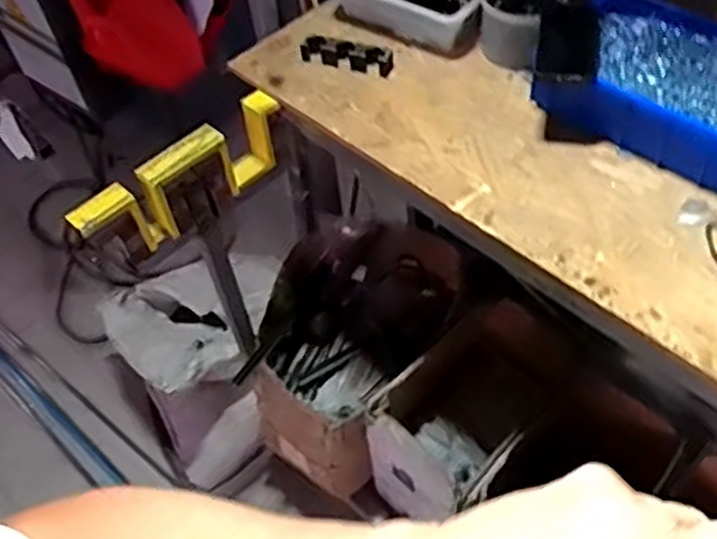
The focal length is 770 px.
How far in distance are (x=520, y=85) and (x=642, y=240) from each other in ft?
1.035

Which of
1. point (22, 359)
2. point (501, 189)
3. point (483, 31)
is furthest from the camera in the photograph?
point (22, 359)

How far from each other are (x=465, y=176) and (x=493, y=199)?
0.052m

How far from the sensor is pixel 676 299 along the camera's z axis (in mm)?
832

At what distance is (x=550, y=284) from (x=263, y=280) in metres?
0.989

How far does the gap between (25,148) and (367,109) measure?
1027 millimetres

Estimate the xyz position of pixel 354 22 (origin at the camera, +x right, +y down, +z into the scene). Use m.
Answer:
(-0.005, -0.380, 1.188)

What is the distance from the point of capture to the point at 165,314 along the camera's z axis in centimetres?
180.0

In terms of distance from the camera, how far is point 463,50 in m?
1.132

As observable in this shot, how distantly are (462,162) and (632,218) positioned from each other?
0.225m

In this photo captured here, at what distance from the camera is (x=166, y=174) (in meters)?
1.088

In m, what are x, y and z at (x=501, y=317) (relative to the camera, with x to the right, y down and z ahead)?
(0.256, 0.085, 1.382)

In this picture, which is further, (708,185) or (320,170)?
(320,170)

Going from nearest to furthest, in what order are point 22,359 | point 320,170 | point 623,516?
point 623,516, point 320,170, point 22,359

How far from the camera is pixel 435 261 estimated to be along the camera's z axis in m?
1.565

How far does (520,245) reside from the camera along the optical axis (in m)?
0.899

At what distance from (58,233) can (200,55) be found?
767 millimetres

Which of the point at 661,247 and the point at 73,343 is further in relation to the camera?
the point at 73,343

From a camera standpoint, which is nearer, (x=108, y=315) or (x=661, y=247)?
(x=661, y=247)

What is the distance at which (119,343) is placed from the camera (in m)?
1.774

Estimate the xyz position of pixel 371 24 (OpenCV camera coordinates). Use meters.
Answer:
(0.019, -0.375, 1.181)

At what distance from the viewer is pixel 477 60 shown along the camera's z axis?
1122mm

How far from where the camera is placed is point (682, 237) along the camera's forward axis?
2.887 ft
